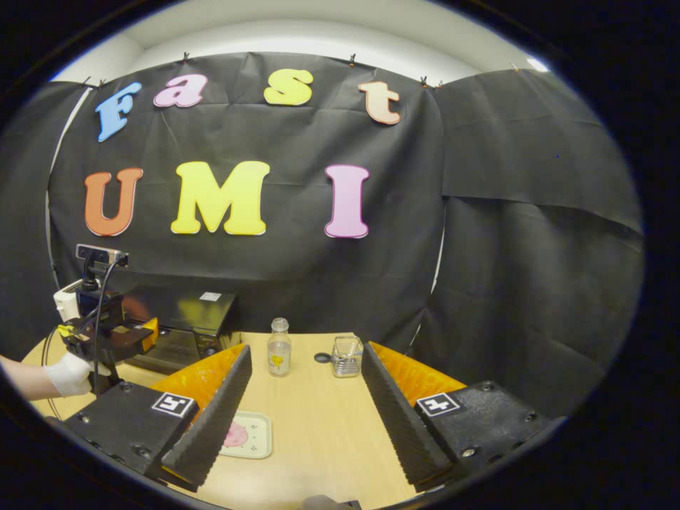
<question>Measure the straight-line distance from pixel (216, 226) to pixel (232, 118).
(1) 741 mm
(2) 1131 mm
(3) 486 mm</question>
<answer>(3)</answer>
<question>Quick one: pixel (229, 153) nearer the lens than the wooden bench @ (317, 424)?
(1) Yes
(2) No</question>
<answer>(2)</answer>
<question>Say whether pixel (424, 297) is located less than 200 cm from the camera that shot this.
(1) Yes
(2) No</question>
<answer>(1)</answer>
